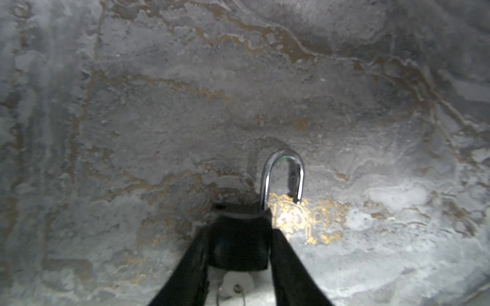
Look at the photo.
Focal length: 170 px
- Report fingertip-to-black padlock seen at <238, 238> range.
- 1.2 cm.
